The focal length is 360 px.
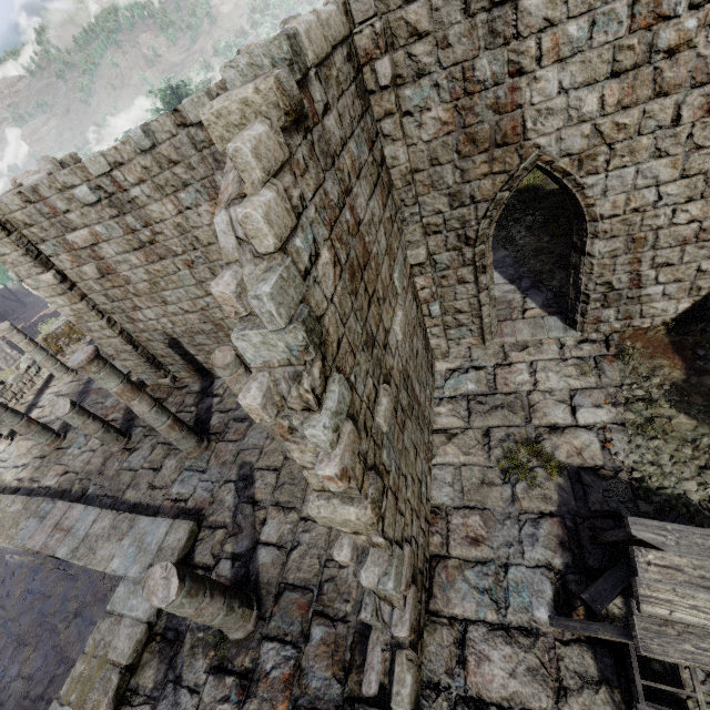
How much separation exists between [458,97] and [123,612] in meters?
11.1

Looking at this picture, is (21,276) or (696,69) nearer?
(696,69)

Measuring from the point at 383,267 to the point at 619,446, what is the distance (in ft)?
17.2

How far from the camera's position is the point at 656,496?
559 cm

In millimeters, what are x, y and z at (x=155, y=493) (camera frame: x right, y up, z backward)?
(-5351, -3711, -9539)

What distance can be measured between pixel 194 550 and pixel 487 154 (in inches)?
384

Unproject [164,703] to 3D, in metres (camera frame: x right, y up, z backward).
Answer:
(-3.23, -5.92, -6.02)

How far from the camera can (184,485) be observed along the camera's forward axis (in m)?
9.38

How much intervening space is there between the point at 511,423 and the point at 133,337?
38.2 ft

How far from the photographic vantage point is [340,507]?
13.0 ft

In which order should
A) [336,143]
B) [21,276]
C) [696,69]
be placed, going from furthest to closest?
1. [21,276]
2. [696,69]
3. [336,143]

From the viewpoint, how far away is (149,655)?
6668mm

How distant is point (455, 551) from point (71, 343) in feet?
71.4

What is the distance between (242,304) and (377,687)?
534 centimetres

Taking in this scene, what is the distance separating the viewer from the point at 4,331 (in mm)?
14555

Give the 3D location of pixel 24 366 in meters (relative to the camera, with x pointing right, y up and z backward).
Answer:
(-16.10, -0.57, -17.31)

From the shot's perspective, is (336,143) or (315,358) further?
(336,143)

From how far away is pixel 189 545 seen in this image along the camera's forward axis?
7.88 metres

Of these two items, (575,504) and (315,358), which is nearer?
(315,358)

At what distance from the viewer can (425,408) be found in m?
7.36

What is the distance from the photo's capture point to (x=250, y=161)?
2.74 m

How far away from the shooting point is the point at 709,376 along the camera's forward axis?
6.42m

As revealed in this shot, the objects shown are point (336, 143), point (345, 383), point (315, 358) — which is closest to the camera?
point (315, 358)
